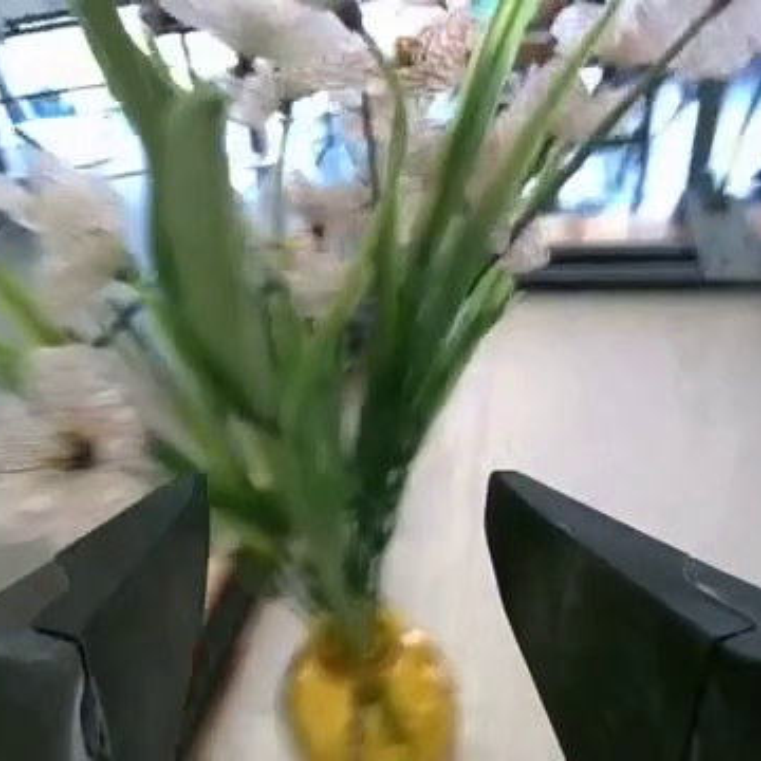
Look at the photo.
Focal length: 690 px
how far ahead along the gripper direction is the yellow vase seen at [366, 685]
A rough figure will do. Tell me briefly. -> Around 0.09m forward.
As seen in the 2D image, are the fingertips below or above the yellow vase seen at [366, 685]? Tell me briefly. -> The fingertips appear above the yellow vase seen at [366, 685] in the 2D image.
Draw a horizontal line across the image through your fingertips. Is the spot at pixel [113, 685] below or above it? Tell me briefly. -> In the image, the spot at pixel [113, 685] is below the fingertips.
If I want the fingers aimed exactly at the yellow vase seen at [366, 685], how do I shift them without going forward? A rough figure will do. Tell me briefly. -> Approximately 0.02m to the right and 0.12m down.
